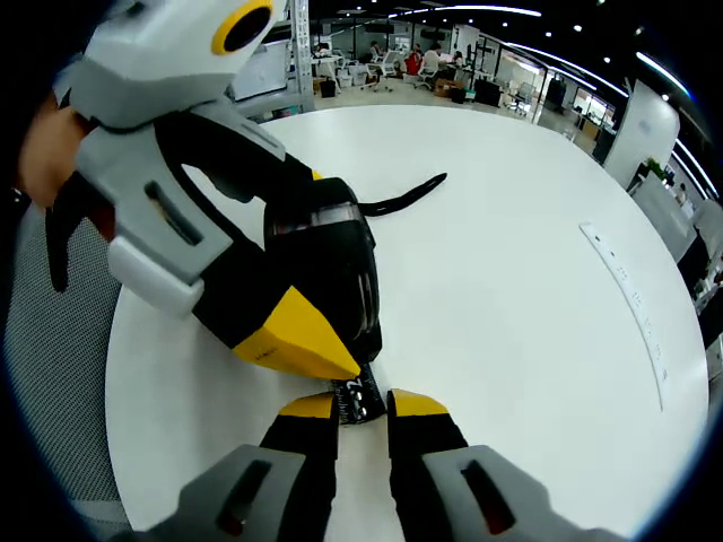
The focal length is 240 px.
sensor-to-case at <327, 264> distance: 3.5 inches.
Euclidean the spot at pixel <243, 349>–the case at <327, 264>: 1.7 inches.
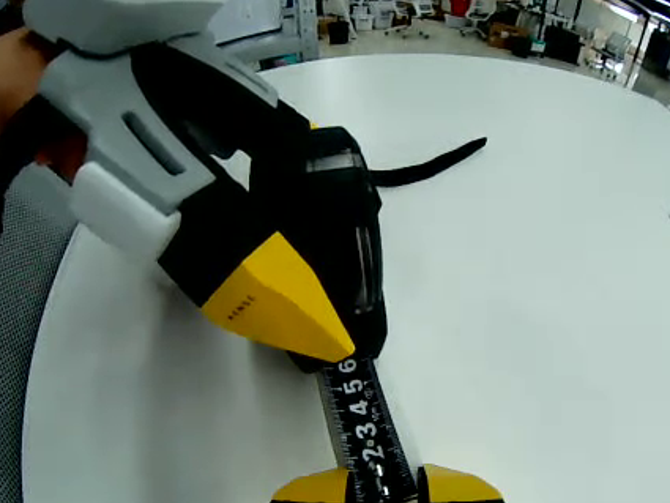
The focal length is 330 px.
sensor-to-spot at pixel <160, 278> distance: 7.8 inches.
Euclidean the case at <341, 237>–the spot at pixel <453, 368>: 3.2 inches.
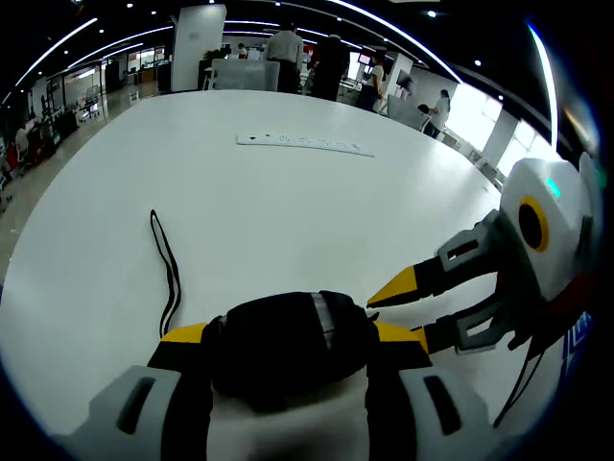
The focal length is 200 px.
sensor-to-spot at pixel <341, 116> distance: 24.7 inches.
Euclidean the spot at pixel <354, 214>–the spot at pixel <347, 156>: 7.3 inches.
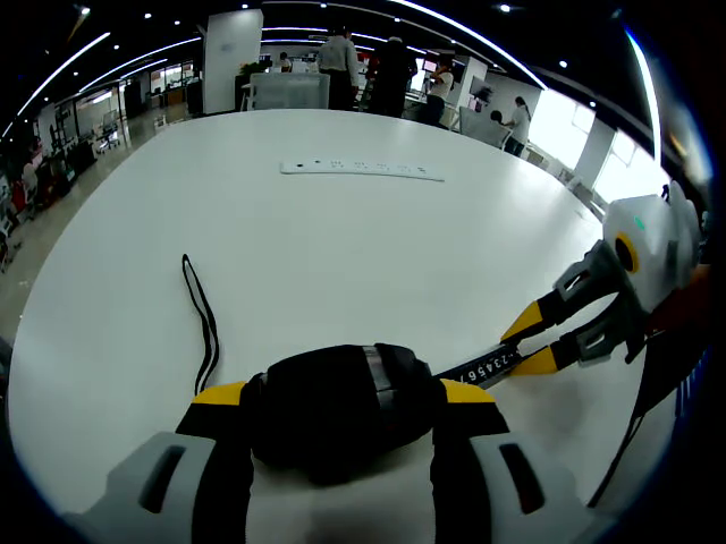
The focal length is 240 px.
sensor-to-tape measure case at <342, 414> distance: 3.1 inches.
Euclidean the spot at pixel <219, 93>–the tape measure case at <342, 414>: 217.7 inches.
